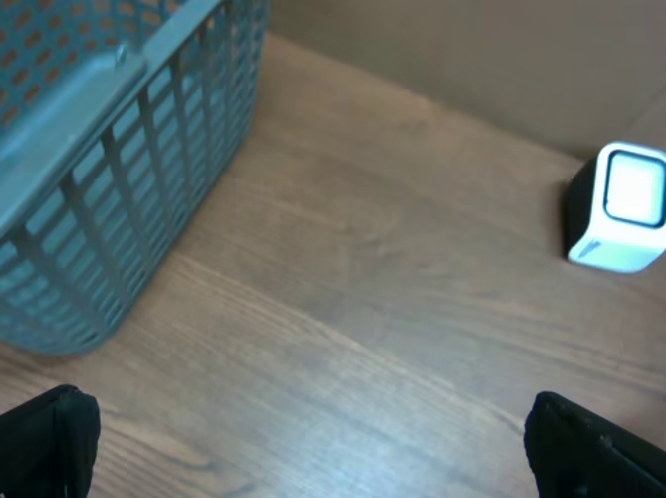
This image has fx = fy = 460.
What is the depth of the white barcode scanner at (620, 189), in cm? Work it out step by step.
Actual span: about 14.5 cm
Endpoints: (610, 269), (626, 142)
Span in pixels = sqrt((626 - 610)^2 + (269 - 142)^2) = 128 px
Depth = focal length * actual span / span in pixels = 460 * 14.5 / 128 = 52.1 cm
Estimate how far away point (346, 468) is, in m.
0.41
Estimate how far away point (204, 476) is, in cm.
39.3
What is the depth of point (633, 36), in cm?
48.1
